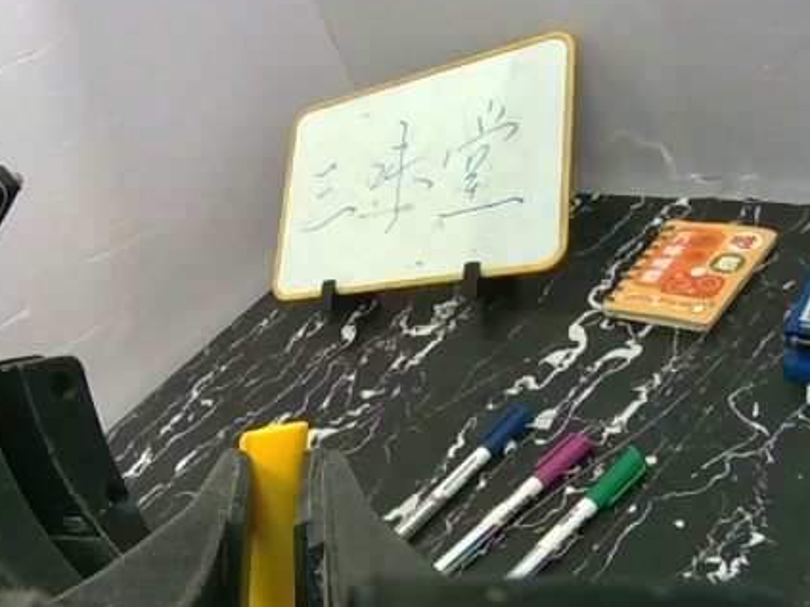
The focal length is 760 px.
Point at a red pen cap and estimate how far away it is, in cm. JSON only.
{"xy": [577, 447], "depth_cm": 45.4}
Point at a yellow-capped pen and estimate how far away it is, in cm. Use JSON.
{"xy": [274, 449], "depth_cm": 14.3}
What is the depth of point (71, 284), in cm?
75.0
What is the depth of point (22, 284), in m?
0.724
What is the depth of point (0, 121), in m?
0.680
